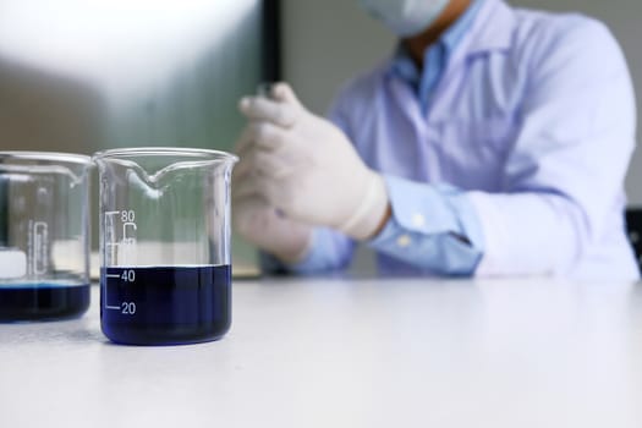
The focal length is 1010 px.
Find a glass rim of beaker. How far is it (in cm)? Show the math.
Location: (165, 153)
Opposite edges: (95, 152), (237, 157)
Span in pixels = sqrt((237 - 95)**2 + (157 - 152)**2) = 142 px
Real span ~ 5.8 cm
Distance = focal length * real span / span in pixels = 1010 * 5.8 / 142 = 41.3 cm
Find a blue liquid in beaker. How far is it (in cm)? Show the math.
Location: (165, 303)
Opposite edges: (100, 306), (230, 301)
Span in pixels = sqrt((230 - 100)**2 + (306 - 301)**2) = 130 px
Real span ~ 5.1 cm
Distance = focal length * real span / span in pixels = 1010 * 5.1 / 130 = 39.6 cm
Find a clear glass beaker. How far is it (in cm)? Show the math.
Location: (164, 243)
Opposite edges: (164, 148), (164, 344)
Span in pixels = 344 - 148 = 196 px
Real span ~ 7.9 cm
Distance = focal length * real span / span in pixels = 1010 * 7.9 / 196 = 40.7 cm
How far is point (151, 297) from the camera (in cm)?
39.5
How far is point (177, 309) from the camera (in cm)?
39.7
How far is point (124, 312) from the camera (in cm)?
40.0
